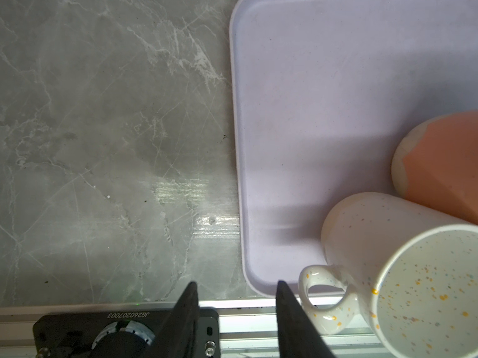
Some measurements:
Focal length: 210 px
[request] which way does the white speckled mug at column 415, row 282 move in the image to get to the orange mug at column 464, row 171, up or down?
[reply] up
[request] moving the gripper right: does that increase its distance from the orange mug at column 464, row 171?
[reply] no
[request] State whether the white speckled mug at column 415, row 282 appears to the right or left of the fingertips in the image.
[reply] right
